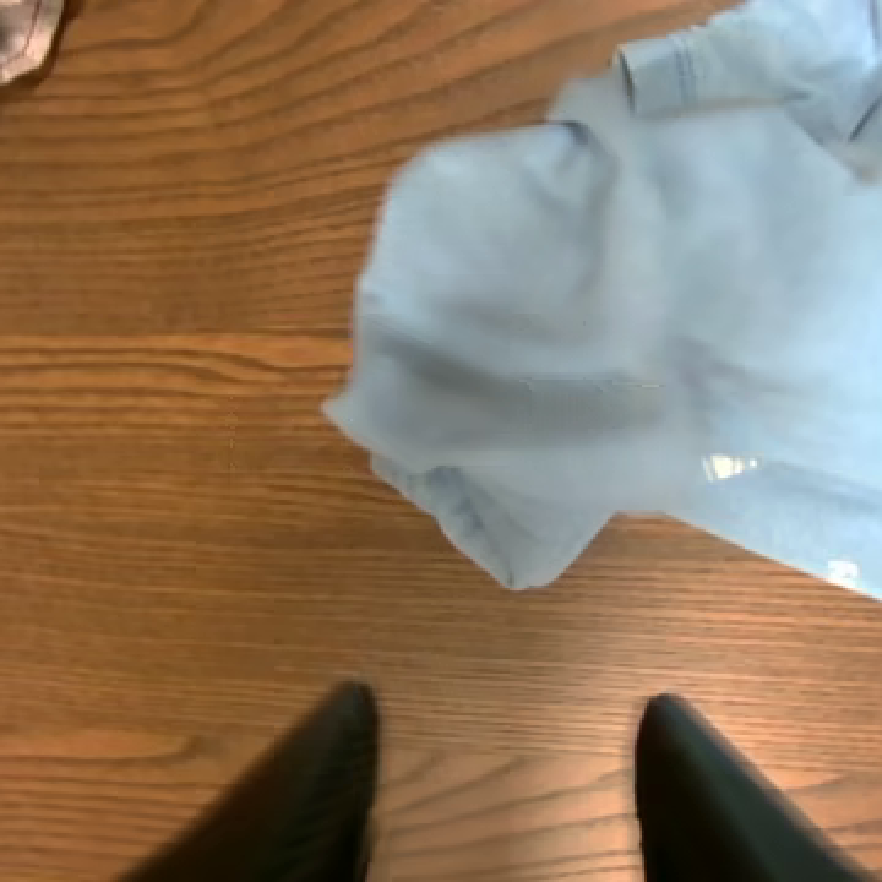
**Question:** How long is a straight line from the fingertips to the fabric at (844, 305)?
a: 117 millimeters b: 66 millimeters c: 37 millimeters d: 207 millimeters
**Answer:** d

